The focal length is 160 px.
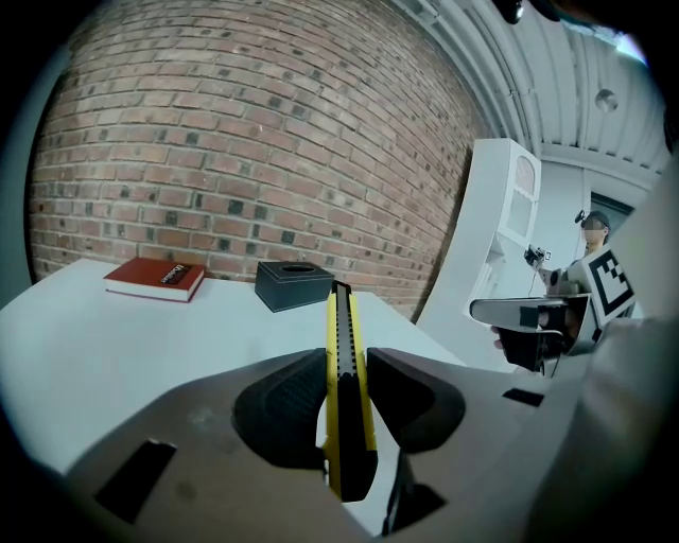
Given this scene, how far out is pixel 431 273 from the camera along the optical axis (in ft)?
3.282

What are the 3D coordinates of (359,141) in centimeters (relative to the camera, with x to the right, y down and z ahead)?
(6.3, -46.8, 48.3)

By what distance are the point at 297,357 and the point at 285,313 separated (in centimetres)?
33.5

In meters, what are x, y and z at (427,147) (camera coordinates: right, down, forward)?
(0.424, -0.615, 0.625)

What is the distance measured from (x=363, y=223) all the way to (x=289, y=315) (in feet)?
1.449

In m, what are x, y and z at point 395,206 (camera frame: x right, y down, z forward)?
(0.237, -0.289, 0.664)

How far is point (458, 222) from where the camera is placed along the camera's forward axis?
2.760ft

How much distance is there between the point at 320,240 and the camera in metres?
0.562

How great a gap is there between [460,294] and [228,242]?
1116 millimetres

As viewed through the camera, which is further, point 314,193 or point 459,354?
point 459,354

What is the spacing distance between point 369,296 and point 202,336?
0.596 meters

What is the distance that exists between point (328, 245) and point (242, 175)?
0.361 m

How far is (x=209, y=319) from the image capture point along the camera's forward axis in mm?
270

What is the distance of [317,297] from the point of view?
1.586ft

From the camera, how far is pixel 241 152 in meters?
0.343

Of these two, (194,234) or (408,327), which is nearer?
(194,234)

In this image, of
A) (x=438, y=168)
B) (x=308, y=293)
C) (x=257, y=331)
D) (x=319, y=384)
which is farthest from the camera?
(x=438, y=168)

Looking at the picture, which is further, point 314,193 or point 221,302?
point 314,193

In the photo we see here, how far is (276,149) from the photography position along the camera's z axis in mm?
383

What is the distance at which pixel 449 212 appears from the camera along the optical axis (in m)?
0.879

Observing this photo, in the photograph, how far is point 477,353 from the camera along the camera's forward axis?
650mm

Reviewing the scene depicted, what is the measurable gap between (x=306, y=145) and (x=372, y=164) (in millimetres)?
263

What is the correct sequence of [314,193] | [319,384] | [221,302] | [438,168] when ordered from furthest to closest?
[438,168] → [314,193] → [221,302] → [319,384]
